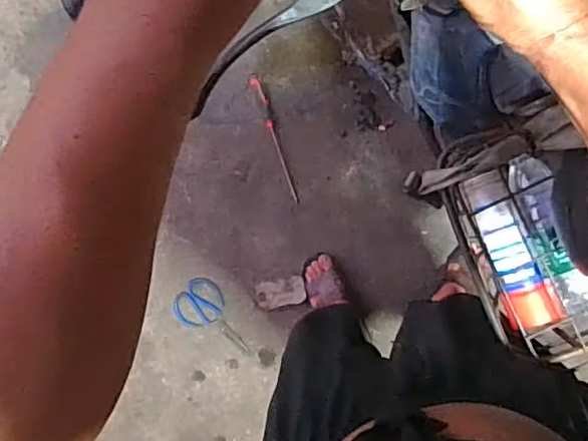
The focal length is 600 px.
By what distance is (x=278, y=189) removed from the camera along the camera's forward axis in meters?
1.395

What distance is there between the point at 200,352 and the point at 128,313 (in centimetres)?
124.2

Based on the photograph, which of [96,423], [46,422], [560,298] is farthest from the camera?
[560,298]

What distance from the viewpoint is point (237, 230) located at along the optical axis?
4.652ft

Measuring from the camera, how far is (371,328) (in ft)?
4.480

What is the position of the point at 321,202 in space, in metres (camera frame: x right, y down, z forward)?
(0.065, -0.041, 1.394)

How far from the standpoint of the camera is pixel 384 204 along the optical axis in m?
1.364

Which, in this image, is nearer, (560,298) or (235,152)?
(560,298)

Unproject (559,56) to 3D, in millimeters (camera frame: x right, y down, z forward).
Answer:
(139, -86, 311)

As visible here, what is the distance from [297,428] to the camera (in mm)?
579

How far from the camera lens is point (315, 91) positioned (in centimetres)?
138.3

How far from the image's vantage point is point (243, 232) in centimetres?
141.4

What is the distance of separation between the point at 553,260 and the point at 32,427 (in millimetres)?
620

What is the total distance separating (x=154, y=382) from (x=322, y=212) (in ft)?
1.924

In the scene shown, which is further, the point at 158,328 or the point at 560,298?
the point at 158,328

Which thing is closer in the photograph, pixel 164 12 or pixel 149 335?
pixel 164 12

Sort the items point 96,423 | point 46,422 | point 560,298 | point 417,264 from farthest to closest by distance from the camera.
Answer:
point 417,264, point 560,298, point 96,423, point 46,422

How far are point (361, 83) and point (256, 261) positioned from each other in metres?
0.478

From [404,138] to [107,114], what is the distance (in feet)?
3.997

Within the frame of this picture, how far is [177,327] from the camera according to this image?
1450 millimetres

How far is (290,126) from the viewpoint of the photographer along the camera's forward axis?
1384 millimetres

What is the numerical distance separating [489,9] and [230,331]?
1.197m

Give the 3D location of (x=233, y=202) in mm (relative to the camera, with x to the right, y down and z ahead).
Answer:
(-144, -42, 1415)
